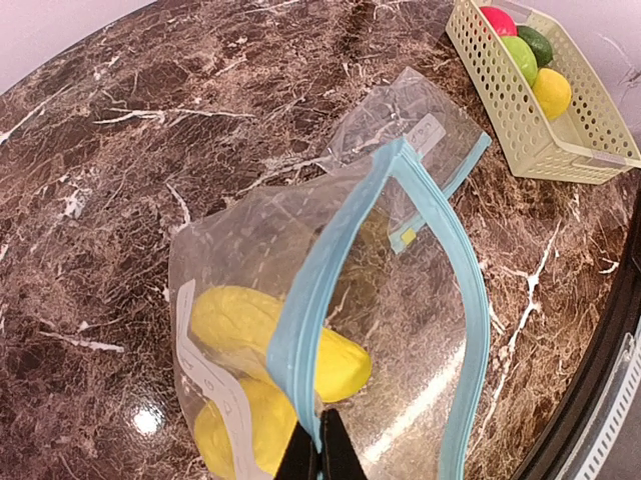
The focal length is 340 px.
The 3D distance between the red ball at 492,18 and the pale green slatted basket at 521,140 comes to 20.3 centimetres.
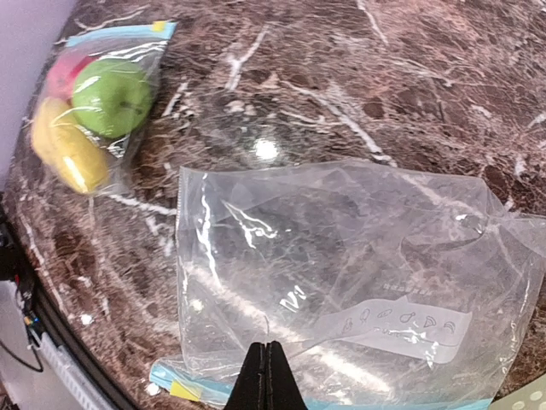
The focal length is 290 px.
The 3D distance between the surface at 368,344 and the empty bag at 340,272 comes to 5.2 centimetres.
